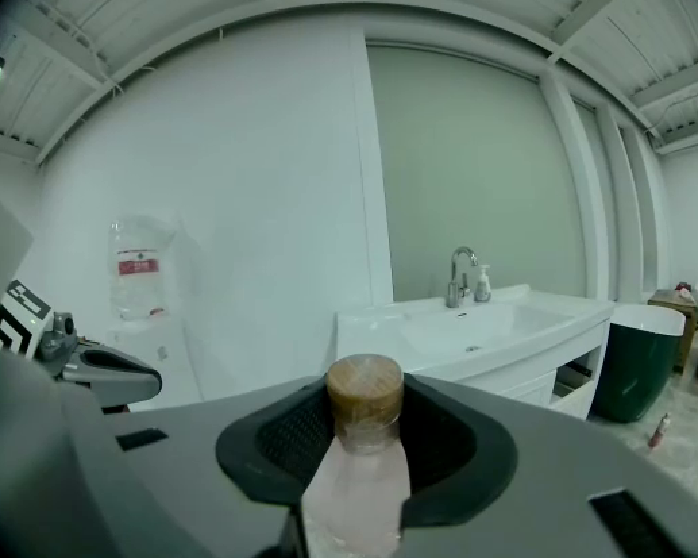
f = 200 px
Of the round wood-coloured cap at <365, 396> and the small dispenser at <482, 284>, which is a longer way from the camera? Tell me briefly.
Farther: the small dispenser
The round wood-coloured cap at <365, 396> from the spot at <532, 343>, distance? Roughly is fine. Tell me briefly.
Just about 541 mm.
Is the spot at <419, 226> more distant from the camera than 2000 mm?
no
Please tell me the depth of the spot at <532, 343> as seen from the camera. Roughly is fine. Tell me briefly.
Roughly 378 mm.
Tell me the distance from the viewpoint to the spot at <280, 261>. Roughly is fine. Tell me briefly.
867 mm, roughly.
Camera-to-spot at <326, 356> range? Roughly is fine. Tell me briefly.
905 mm, roughly.
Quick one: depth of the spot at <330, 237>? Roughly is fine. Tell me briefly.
I'd say 855 mm.
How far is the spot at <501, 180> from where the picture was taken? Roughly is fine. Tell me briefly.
Estimated at 960 mm.
